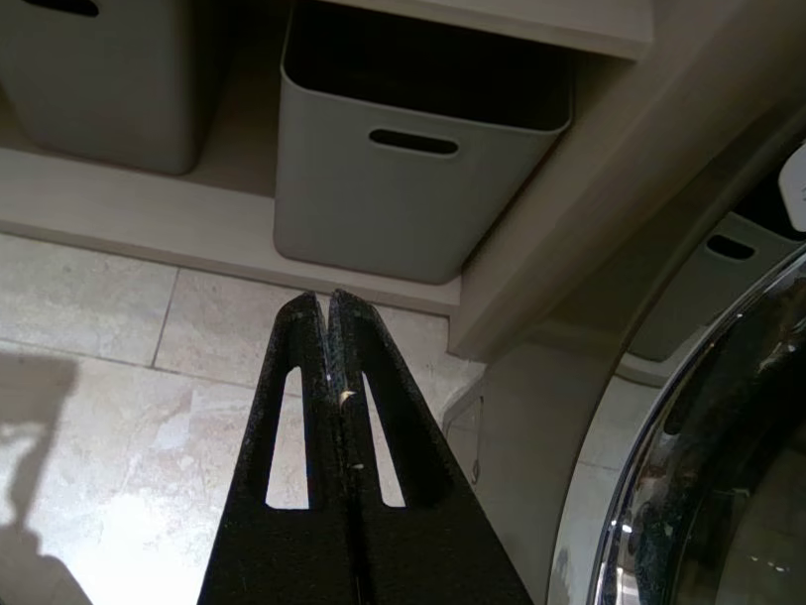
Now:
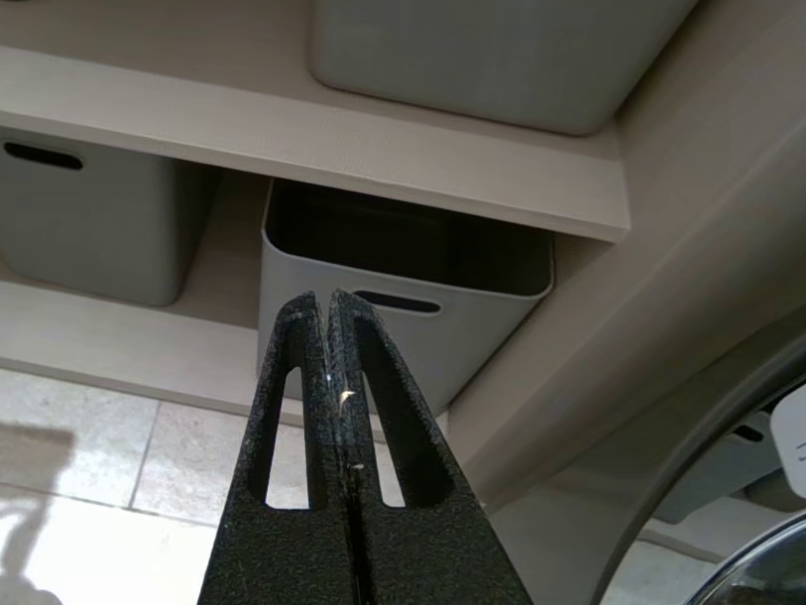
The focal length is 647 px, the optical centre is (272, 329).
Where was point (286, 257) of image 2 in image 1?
[304, 93]
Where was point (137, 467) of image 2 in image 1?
[158, 329]
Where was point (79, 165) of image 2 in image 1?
[95, 10]
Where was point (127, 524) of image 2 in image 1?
[149, 382]
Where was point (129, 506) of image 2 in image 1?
[151, 365]
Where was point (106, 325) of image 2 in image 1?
[124, 194]
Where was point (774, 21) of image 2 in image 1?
out of view
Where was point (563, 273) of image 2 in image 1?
[583, 105]
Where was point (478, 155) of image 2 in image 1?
out of view
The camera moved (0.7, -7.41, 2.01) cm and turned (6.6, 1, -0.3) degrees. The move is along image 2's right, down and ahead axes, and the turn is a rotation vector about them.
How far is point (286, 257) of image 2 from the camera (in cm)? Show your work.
In image 1: (304, 93)
Lens distortion: small
Corrected for the turn = (304, 93) rotated by (-6.6, -1, 0.3) degrees = (293, 175)
Disparity in y = 175 - 257 = -82 px
Pixels from centre = 175 - 329 = -154 px
Depth = (focal length · move down - pixels from centre · move ahead) / disparity = (647 · (-7.41) - (-154) · 2.01) / (-82) = (-4794.27 - (-309.54)) / (-82) = -4484.73 / (-82) = 54.7 cm
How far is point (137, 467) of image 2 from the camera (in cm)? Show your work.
In image 1: (158, 329)
Lens distortion: small
Corrected for the turn = (158, 329) rotated by (-6.6, -1, 0.3) degrees = (145, 403)
Disparity in y = 403 - 467 = -64 px
Pixels from centre = 403 - 329 = 74 px
Depth = (focal length · move down - pixels from centre · move ahead) / disparity = (647 · (-7.41) - 74 · 2.01) / (-64) = (-4794.27 - 148.74) / (-64) = -4943.01 / (-64) = 77.2 cm
